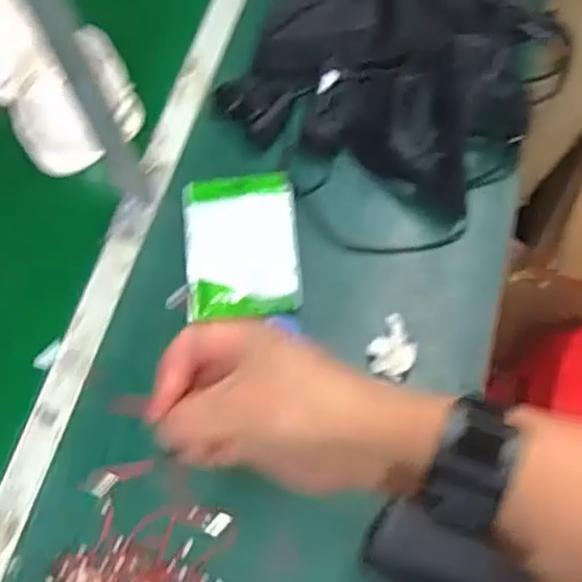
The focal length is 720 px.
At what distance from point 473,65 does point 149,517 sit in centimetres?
55.4

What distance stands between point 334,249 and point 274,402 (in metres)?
0.483

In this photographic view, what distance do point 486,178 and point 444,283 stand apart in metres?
0.147

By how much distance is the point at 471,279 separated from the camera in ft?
2.595

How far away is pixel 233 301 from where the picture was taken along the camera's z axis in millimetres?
782

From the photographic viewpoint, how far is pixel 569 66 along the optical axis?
0.854m

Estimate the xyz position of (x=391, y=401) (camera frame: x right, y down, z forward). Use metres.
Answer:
(0.047, 0.051, 0.340)

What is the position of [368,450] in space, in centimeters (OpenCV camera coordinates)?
(3.7, 7.5, 34.7)

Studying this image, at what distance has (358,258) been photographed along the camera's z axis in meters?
0.816

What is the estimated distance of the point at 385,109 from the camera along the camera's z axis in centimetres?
81.9

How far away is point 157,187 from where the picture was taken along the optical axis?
2.794 ft

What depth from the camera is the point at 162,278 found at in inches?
31.93

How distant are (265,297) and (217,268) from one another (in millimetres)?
72

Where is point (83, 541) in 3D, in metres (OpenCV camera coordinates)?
(-0.196, 0.235, 0.682)

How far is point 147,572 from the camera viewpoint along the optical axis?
2.190ft

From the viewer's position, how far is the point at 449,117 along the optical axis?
0.767m
